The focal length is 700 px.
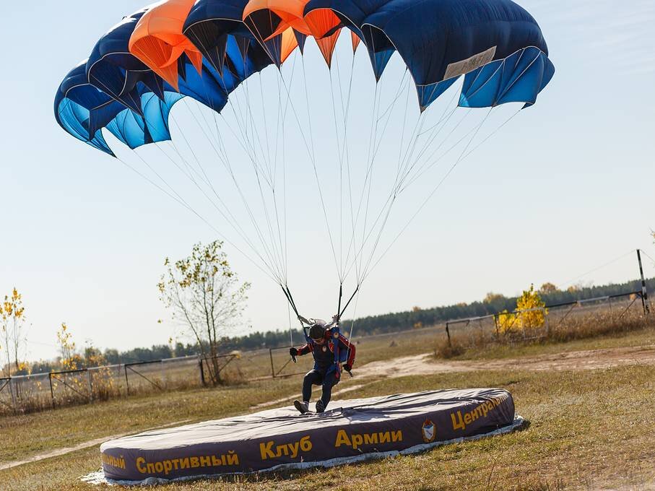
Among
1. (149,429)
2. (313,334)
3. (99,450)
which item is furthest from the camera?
(149,429)

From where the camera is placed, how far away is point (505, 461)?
735 cm

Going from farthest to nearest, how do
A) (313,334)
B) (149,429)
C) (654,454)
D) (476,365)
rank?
(476,365), (149,429), (313,334), (654,454)

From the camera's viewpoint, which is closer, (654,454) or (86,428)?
(654,454)

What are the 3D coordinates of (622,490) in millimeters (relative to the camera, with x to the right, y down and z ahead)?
(2357, 1962, 5675)

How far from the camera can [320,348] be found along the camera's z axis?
34.9ft

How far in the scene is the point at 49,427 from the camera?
64.2 ft

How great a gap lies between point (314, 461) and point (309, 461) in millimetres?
62

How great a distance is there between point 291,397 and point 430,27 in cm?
1427

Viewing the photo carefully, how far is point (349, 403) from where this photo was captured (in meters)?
11.6

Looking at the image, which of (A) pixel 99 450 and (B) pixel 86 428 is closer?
(A) pixel 99 450

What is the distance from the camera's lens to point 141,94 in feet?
43.3

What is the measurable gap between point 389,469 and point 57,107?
9186 mm

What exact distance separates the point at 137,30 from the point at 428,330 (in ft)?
209

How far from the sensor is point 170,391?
27.0 metres

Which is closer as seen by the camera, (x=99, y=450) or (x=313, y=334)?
(x=313, y=334)

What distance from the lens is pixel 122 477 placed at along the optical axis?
9.42m

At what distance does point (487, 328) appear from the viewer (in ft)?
96.8

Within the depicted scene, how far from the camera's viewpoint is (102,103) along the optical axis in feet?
42.3

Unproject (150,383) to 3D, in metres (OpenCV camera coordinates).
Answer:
(-6.89, 5.36, 27.33)

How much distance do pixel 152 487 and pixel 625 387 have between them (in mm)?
7979

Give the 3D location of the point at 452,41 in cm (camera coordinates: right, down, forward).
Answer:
(170, -277, 959)

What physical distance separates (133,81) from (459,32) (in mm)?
5715
